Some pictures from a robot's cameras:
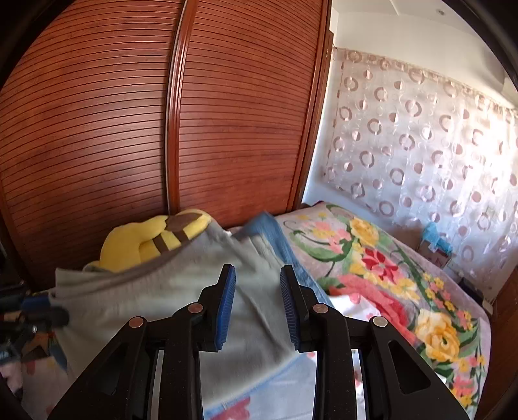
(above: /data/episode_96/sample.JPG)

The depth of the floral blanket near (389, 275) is 70 centimetres.
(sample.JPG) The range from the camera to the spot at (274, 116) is 81 centimetres.
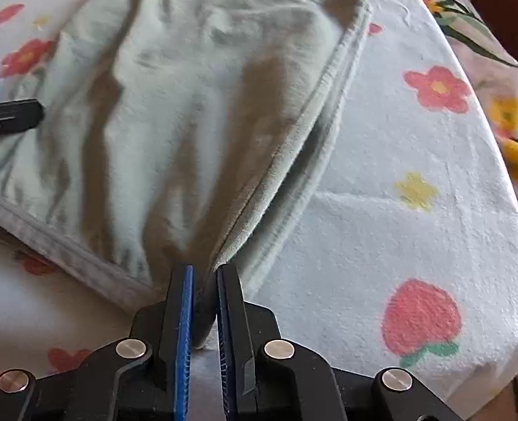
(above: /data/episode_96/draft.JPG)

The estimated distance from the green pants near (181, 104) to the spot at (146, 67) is 4 centimetres.
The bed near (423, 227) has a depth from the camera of 16 centimetres.
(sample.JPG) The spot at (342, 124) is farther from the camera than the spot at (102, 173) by 110 centimetres.
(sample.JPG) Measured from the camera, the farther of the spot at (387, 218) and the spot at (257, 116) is the spot at (387, 218).
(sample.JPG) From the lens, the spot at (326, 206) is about 111 centimetres away.
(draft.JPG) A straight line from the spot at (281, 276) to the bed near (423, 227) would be 7 centimetres long.
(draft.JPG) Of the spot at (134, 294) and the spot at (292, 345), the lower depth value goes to the spot at (292, 345).
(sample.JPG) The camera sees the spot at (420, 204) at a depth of 122 centimetres.
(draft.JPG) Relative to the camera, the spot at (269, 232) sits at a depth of 15 centimetres.
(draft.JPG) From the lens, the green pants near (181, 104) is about 19 centimetres away.
